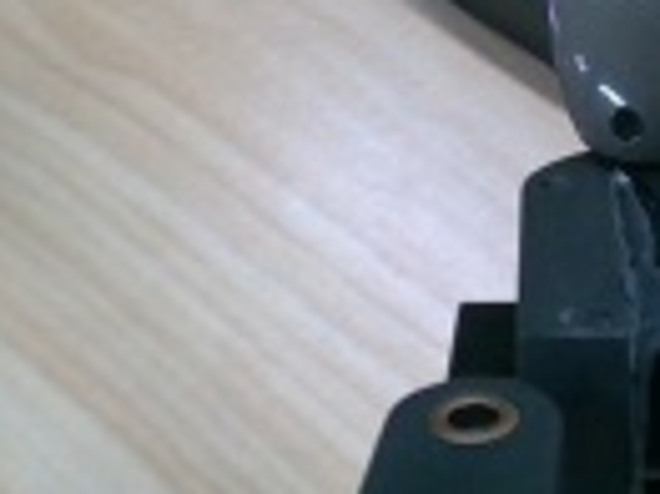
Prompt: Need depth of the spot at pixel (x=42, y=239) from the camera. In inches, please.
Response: 12.4 in

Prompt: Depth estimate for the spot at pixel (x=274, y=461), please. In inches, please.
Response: 10.6 in

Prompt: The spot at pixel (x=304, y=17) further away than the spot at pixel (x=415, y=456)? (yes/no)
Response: yes

